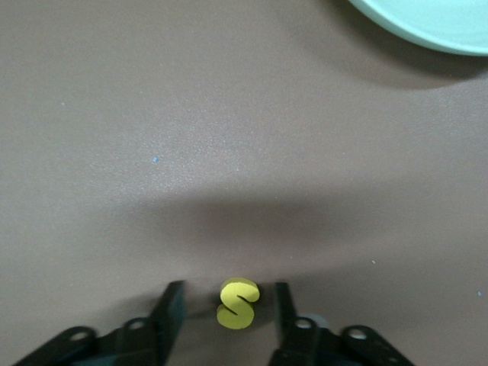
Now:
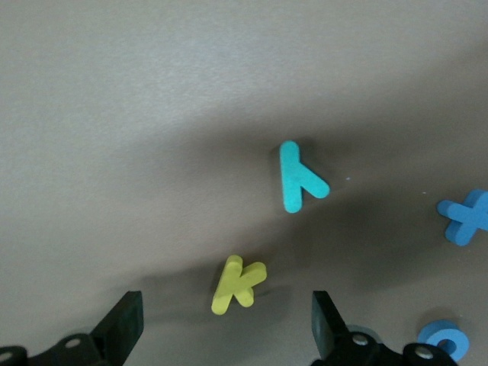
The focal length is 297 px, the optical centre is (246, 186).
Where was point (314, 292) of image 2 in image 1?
on the gripper
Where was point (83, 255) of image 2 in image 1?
out of view
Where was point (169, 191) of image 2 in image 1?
out of view
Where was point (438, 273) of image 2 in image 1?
out of view
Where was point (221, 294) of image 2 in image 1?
out of view
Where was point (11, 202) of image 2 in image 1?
out of view
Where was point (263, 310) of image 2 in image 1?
out of view
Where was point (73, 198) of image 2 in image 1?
out of view
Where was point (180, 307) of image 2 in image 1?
out of view
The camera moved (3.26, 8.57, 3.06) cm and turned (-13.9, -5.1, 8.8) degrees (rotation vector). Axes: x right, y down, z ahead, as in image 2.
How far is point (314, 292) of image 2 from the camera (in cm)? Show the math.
Match in image 1: it moves with the camera, so can't triangulate
Depth by eye ≈ 14.5 cm
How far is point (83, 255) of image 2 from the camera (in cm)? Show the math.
Match in image 1: out of view, so can't triangulate
Depth by eye ≈ 16.0 cm
